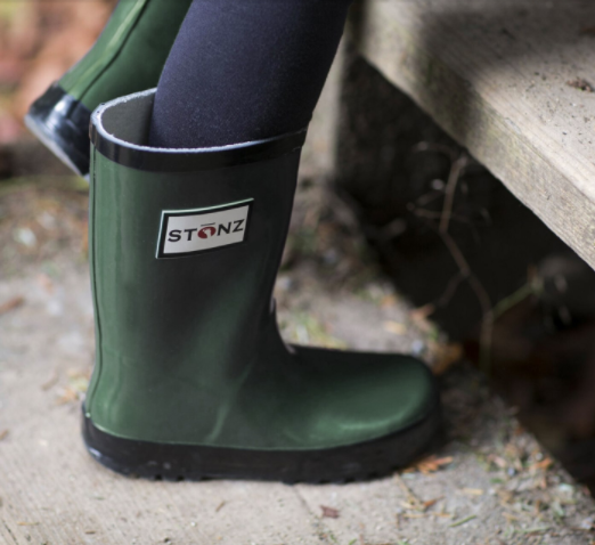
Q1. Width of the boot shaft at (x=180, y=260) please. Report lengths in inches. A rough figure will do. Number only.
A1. 4

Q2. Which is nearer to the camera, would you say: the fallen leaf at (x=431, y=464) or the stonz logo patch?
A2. stonz logo patch

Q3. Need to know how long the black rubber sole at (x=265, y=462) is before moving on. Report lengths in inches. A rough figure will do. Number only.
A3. 8

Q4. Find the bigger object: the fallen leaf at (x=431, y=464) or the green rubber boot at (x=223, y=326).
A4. green rubber boot

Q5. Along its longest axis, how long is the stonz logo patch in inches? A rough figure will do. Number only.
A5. 2

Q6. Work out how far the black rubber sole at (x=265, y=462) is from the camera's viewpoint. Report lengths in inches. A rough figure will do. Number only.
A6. 25

